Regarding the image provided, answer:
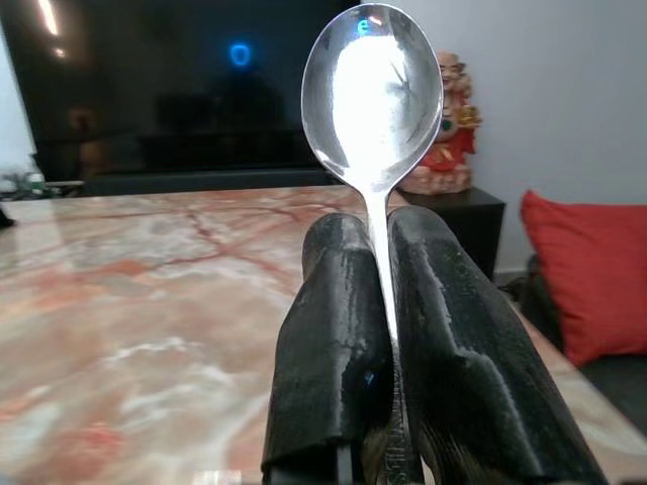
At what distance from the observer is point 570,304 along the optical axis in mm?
807

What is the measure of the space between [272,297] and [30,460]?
22.7 cm

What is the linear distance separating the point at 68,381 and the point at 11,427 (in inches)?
1.76

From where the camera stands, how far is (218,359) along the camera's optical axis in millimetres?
329

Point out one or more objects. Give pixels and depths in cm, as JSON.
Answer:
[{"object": "spoon", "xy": [373, 97], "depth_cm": 12.0}]

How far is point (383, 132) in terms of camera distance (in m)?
0.119

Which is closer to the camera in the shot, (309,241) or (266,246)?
(309,241)

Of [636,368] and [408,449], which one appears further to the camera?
[636,368]

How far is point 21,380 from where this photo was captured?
0.313m

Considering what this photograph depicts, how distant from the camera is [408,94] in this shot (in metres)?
0.118

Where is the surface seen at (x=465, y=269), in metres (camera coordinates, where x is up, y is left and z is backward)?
(-0.005, -0.025, -0.070)

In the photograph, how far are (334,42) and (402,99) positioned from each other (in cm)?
2.7

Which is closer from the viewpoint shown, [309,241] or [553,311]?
[309,241]

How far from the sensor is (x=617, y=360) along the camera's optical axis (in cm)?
81.6

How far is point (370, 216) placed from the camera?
10.7 cm

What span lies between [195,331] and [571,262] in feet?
2.558

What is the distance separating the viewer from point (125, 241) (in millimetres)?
582

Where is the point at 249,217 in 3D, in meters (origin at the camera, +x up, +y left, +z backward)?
(0.033, 0.124, -0.677)
